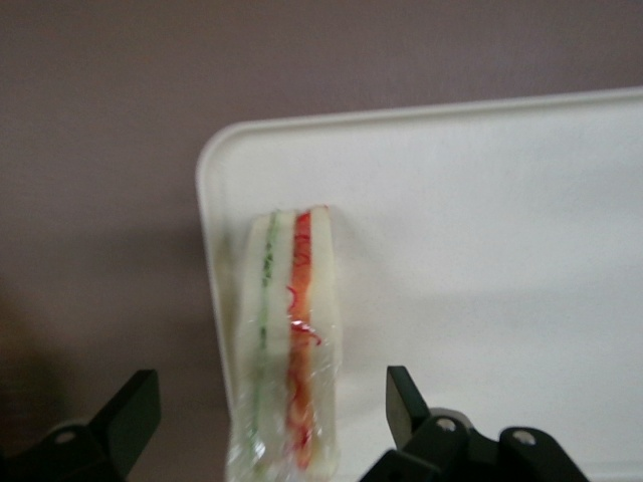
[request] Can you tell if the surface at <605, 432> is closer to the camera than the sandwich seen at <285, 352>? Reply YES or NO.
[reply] NO
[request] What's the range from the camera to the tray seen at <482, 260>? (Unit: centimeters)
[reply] 25.3 cm
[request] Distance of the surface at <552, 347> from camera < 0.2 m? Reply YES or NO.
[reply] NO
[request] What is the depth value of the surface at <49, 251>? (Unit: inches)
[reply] 10.4 in
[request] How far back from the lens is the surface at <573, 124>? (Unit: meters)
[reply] 0.237 m
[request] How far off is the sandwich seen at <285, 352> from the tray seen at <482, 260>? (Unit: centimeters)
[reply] 14.4 cm
